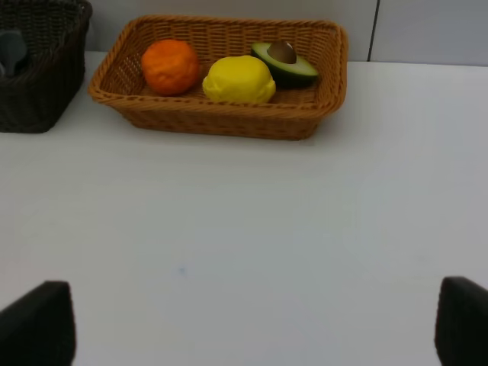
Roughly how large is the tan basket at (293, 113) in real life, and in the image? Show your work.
Actual size ≈ 29.4 cm
Edge pixels: (95, 73), (346, 81)
Apparent size = √((346 − 95)² + (81 − 73)²) = 251 px
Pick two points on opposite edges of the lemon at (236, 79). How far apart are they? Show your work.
Actual size ≈ 8.1 cm
Edge pixels: (204, 79), (272, 79)
Apparent size = 272 − 204 = 68 px
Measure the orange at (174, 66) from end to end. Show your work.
Actual size ≈ 7.0 cm
Edge pixels: (143, 73), (198, 61)
Apparent size = √((198 − 143)² + (73 − 61)²) = 56 px
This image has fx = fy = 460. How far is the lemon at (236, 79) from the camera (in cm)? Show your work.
Distance from the camera = focal length × actual size ÷ apparent size = 460 × 8.1 ÷ 68 = 54.8 cm
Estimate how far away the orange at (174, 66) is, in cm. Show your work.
Distance from the camera = focal length × actual size ÷ apparent size = 460 × 7.0 ÷ 56 = 57.5 cm
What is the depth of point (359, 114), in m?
0.583
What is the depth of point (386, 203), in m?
0.479
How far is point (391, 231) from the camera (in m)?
0.454
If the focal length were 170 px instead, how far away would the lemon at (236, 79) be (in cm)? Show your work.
Distance from the camera = focal length × actual size ÷ apparent size = 170 × 8.1 ÷ 68 = 20.2 cm
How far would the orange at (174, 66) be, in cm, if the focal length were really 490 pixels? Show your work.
Distance from the camera = focal length × actual size ÷ apparent size = 490 × 7.0 ÷ 56 = 61.2 cm
